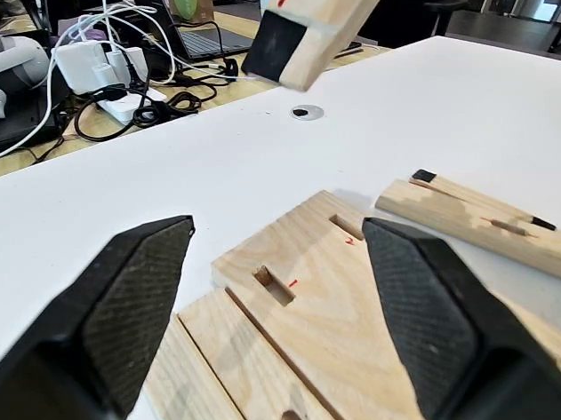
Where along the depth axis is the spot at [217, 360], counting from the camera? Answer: Around 0.161 m
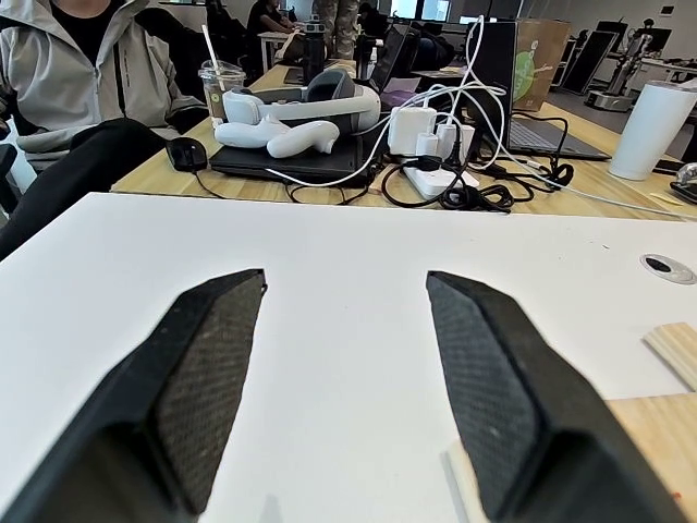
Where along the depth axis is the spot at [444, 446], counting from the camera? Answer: Around 0.214 m
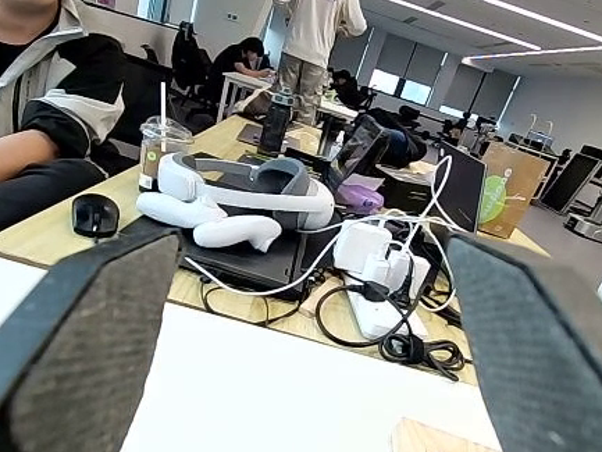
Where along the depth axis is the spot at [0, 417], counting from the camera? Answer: Around 0.049 m
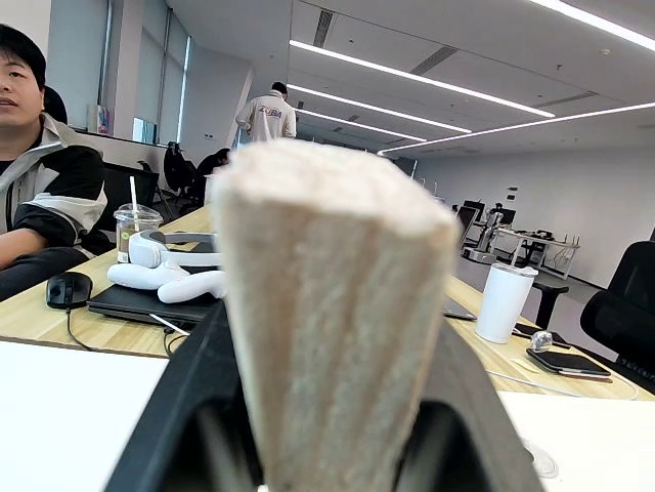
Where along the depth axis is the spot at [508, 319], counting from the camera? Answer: Around 0.704 m
